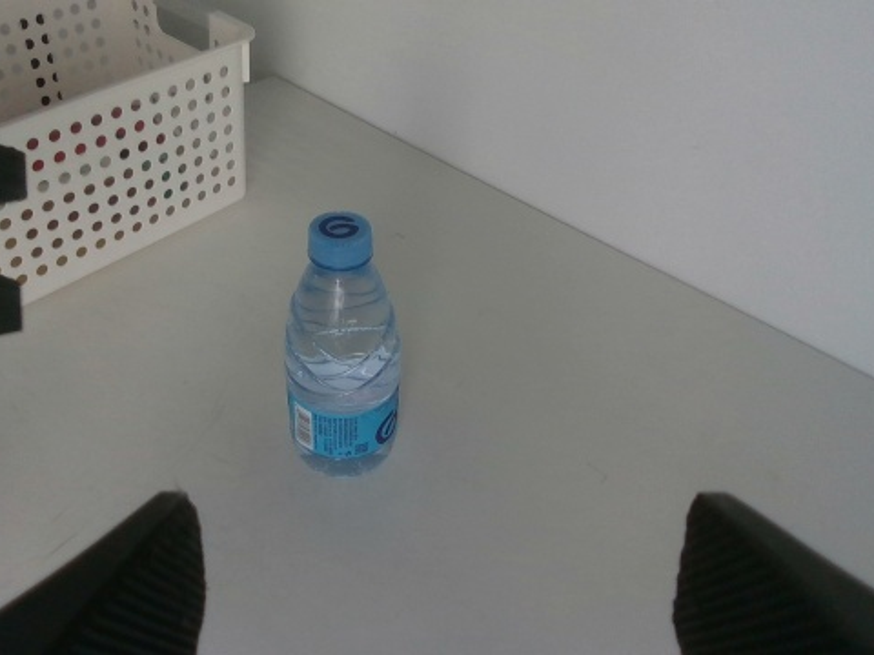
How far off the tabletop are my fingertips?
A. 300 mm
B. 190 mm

A. 300 mm

